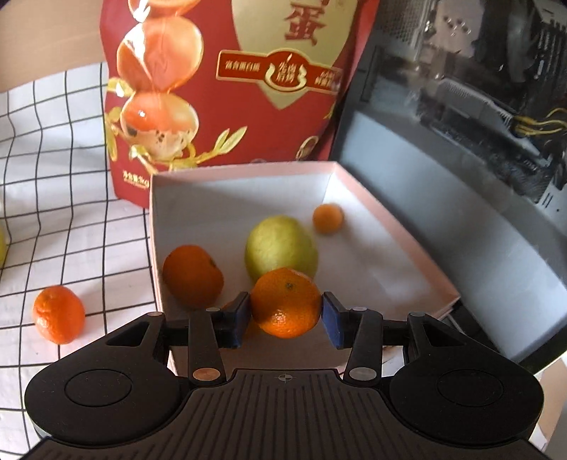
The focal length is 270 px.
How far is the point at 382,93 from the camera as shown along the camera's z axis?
0.30m

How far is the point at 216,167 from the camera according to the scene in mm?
230

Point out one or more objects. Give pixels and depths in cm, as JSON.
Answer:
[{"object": "orange fruit", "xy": [193, 275], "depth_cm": 17.3}, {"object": "mandarin", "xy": [285, 302], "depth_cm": 13.0}, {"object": "green fruit", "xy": [280, 245], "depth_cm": 18.9}, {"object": "open pink box", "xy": [396, 226], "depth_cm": 22.1}]

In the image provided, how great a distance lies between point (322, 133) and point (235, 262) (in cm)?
15.5

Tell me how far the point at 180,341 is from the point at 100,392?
44 millimetres

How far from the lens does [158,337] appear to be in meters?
0.07

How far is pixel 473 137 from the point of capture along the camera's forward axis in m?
0.20

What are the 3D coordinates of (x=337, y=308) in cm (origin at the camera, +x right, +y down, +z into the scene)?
(2.4, 3.5, 11.6)

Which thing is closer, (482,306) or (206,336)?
(206,336)

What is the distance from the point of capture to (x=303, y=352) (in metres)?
0.18

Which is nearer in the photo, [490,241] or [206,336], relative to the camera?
[206,336]

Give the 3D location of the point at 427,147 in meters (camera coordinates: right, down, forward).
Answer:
(0.148, -0.089, 0.234)

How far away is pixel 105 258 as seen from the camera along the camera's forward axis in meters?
0.21

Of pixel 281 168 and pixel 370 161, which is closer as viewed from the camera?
pixel 281 168

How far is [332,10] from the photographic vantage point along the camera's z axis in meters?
0.17

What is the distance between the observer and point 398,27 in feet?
0.72

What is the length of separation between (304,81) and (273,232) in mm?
140

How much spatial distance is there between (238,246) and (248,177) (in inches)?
2.64
